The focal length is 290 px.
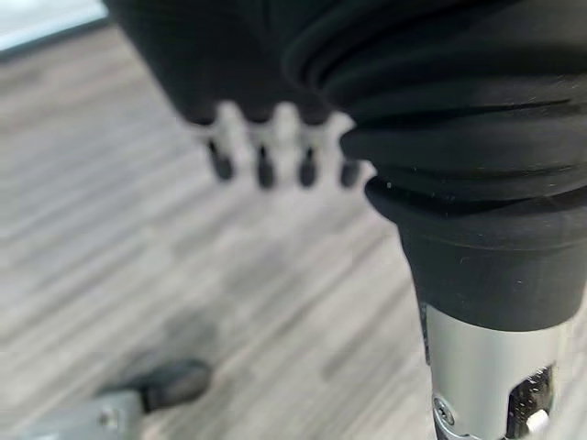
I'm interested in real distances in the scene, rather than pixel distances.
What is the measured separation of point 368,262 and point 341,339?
184 mm

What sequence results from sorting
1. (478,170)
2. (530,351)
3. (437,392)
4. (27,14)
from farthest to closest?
1. (27,14)
2. (437,392)
3. (530,351)
4. (478,170)

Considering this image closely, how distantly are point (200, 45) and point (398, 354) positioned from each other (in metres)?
0.63

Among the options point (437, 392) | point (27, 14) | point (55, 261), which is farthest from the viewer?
point (27, 14)

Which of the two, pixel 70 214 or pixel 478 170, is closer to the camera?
pixel 478 170

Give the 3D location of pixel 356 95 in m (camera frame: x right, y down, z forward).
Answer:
(0.015, -0.036, 0.074)

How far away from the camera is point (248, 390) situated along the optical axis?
0.53 metres

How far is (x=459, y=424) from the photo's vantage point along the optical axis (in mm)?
127

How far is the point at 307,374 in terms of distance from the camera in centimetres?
55.4

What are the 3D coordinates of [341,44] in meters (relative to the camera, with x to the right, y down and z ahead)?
(0.010, -0.045, 0.067)

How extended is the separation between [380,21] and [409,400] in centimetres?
65.9

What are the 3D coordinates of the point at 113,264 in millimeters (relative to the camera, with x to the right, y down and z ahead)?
(-366, 55, 565)

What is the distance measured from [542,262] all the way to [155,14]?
0.407 ft

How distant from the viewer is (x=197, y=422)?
0.50 m

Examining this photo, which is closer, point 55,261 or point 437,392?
point 437,392

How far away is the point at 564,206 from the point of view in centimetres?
6.5

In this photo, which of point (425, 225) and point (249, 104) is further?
point (249, 104)

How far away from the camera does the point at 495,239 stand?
68 mm

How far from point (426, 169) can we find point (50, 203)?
753 mm

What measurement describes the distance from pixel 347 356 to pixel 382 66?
1.932 ft

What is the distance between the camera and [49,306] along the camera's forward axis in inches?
20.49

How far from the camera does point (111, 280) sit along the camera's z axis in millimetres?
554

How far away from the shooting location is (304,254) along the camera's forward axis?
0.65 meters
